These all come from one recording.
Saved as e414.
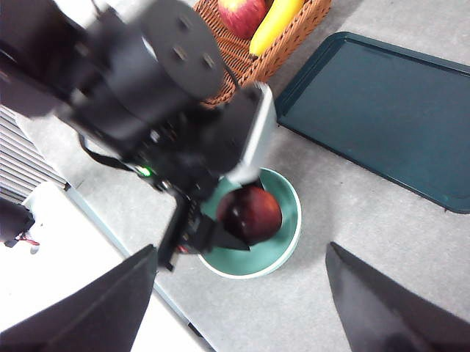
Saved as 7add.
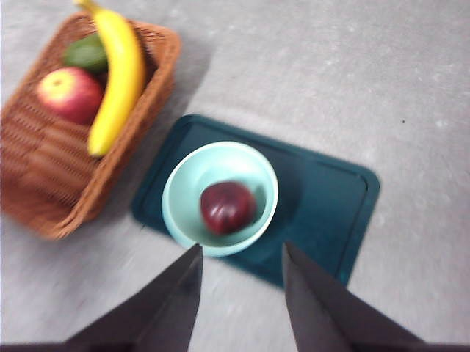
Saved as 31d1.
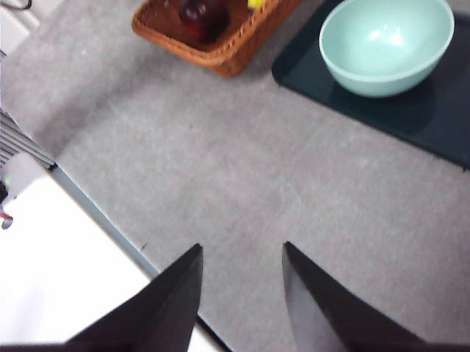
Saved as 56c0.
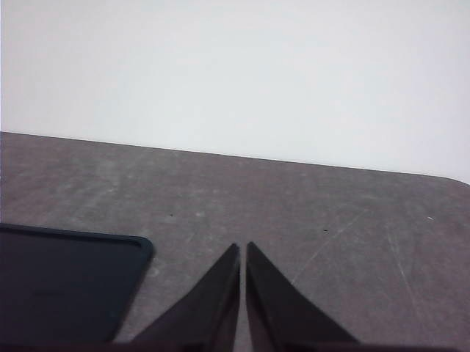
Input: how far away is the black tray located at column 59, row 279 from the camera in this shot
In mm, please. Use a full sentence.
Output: The estimated depth of the black tray located at column 59, row 279 from the camera is 336mm.
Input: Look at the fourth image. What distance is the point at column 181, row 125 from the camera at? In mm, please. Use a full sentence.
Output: Measured from the camera, the point at column 181, row 125 is 724mm away.
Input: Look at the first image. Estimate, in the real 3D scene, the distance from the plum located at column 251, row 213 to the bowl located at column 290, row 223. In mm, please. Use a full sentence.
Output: The straight-line distance between the plum located at column 251, row 213 and the bowl located at column 290, row 223 is 54mm.
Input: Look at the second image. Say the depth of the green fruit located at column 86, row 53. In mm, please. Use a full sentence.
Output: From the lens, the green fruit located at column 86, row 53 is about 438mm away.
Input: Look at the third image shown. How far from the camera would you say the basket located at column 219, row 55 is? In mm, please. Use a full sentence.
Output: Looking through the camera, the basket located at column 219, row 55 is about 377mm away.
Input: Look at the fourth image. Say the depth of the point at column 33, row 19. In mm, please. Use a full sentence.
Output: From where the picture was taken, the point at column 33, row 19 is about 648mm away.
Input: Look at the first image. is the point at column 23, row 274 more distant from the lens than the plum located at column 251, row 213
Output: yes
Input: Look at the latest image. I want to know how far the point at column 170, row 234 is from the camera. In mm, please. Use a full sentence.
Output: As far as I can tell, the point at column 170, row 234 is 436mm from the camera.
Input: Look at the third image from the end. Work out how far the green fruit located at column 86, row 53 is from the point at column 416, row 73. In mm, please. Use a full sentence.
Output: The vector from the green fruit located at column 86, row 53 to the point at column 416, row 73 has a length of 422mm.
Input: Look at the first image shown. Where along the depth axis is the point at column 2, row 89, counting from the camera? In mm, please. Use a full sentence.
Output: The z-distance from the camera to the point at column 2, row 89 is 186mm.
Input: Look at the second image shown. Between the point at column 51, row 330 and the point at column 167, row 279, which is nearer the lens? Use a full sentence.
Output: Of the point at column 51, row 330 and the point at column 167, row 279, the one nearer the lens is the point at column 167, row 279.
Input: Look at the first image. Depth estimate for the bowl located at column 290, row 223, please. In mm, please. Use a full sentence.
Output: From where the picture was taken, the bowl located at column 290, row 223 is about 338mm away.
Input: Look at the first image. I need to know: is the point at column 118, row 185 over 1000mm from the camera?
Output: no
